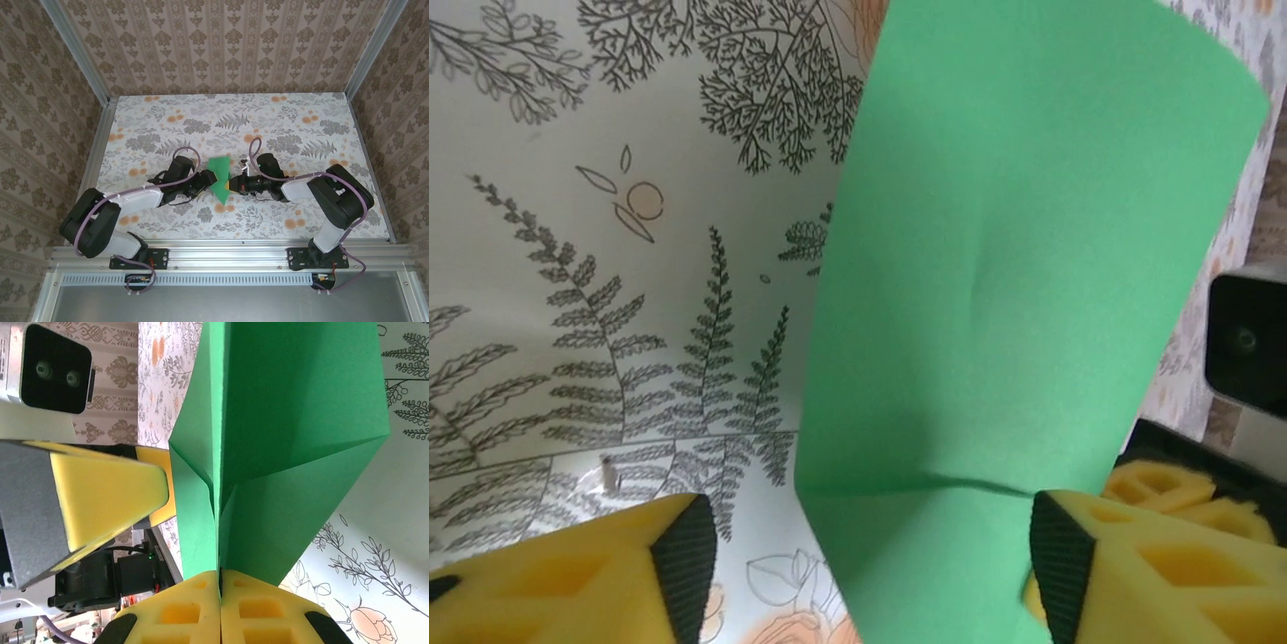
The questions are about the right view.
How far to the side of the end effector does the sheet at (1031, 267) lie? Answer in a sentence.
The lateral offset of the sheet at (1031, 267) from the gripper fingertips is 3.2 cm right.
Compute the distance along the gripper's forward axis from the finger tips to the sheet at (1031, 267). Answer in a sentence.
For the fingertips to be even with the sheet at (1031, 267), the arm must advance 2.9 cm.
